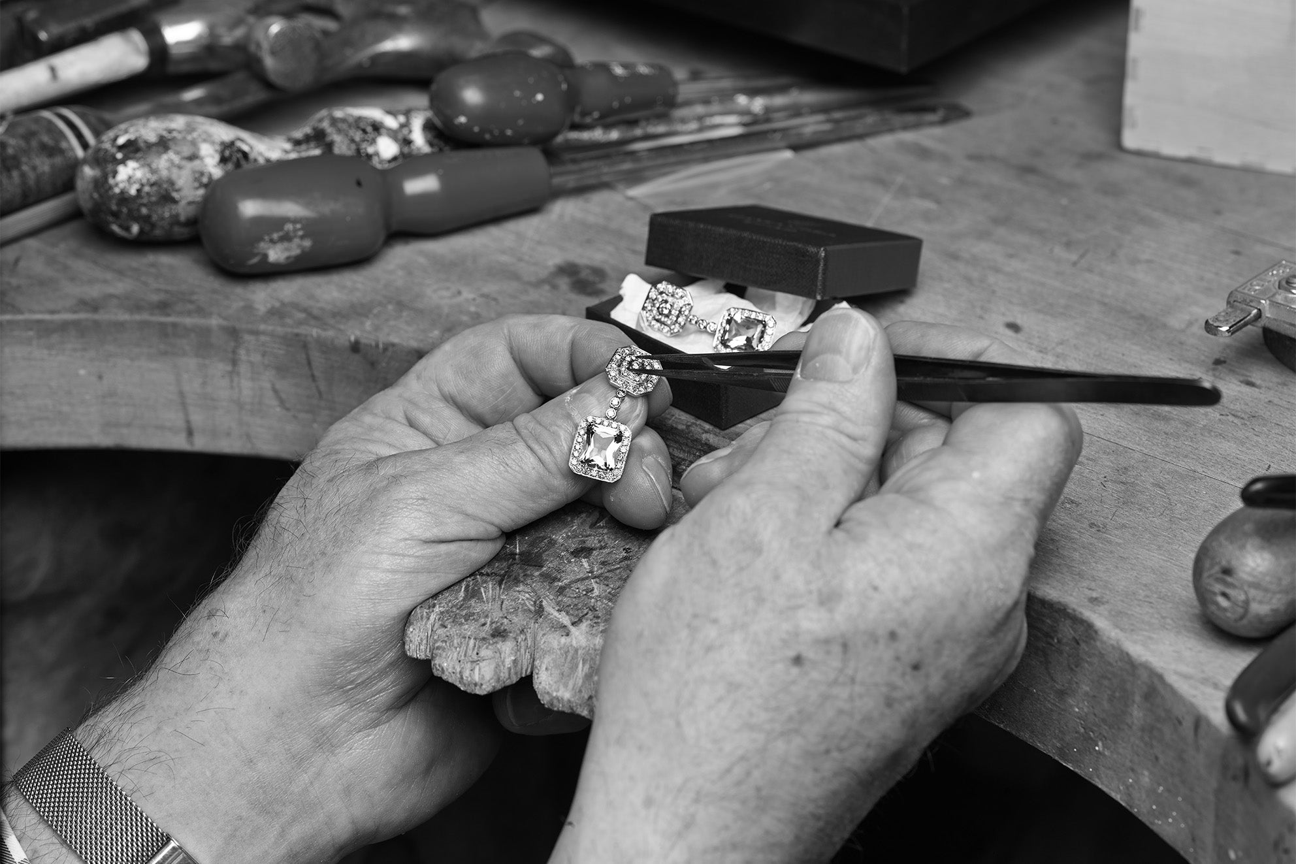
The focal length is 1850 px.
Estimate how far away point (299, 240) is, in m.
0.573
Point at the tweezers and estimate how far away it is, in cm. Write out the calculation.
Pixel: (944, 377)
Edge pixels: (628, 367), (1218, 392)
Span in pixels = sqrt((1218 - 628)^2 + (392 - 367)^2) = 591 px
True span ≈ 13.5 cm
Distance from the camera = focal length * true span / span in pixels = 1850 * 13.5 / 591 = 42.3 cm
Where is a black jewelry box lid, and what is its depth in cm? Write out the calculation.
Pixel: (782, 251)
Edge pixels: (649, 236), (916, 267)
Span in pixels = sqrt((916 - 649)^2 + (267 - 236)^2) = 269 px
True span ≈ 7.6 cm
Distance from the camera = focal length * true span / span in pixels = 1850 * 7.6 / 269 = 52.3 cm
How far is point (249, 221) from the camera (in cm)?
56.4
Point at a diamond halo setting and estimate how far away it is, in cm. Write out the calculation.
Pixel: (605, 430)
Edge pixels: (588, 477), (639, 349)
Span in pixels = sqrt((639 - 588)^2 + (477 - 349)^2) = 138 px
True span ≈ 3.4 cm
Distance from the camera = focal length * true span / span in pixels = 1850 * 3.4 / 138 = 45.6 cm
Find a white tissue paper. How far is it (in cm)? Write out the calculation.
Pixel: (711, 310)
Edge pixels: (612, 310), (811, 310)
Span in pixels = 811 - 612 = 199 px
True span ≈ 5.6 cm
Distance from the camera = focal length * true span / span in pixels = 1850 * 5.6 / 199 = 52.1 cm
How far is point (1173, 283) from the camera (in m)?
0.565
